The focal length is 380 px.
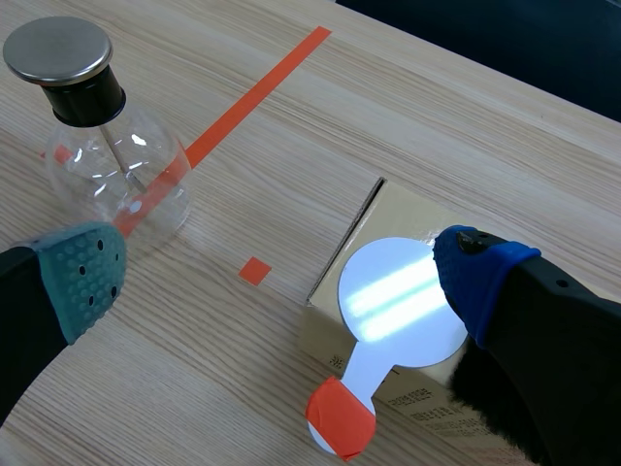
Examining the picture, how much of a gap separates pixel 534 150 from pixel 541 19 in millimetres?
194

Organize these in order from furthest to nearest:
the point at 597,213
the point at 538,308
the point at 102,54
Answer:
the point at 597,213
the point at 102,54
the point at 538,308

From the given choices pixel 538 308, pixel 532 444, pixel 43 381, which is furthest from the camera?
pixel 43 381

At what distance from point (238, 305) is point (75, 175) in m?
0.142

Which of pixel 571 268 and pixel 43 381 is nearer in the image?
pixel 43 381

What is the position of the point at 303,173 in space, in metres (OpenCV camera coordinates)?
(-0.013, -0.054, 0.359)

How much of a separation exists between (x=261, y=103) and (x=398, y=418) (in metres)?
0.319

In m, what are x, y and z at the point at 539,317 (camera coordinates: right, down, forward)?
(0.044, 0.017, 0.074)

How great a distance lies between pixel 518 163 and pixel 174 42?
404mm

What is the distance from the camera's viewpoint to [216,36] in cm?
44.5

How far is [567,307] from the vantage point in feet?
0.221

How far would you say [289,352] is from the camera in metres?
0.278

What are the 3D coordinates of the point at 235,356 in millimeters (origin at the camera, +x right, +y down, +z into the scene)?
(-59, 91, 273)

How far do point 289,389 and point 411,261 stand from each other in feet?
0.432

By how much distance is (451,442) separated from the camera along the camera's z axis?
25.2cm

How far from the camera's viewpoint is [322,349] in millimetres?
247

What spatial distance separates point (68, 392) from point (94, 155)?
0.158 meters

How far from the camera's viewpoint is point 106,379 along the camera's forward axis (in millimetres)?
256

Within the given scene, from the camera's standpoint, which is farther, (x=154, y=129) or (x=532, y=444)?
(x=154, y=129)

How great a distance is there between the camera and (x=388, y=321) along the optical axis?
0.191 m

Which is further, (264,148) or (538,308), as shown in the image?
(264,148)

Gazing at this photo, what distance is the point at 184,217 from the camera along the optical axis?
315 millimetres

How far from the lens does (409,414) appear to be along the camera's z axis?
25.2 centimetres
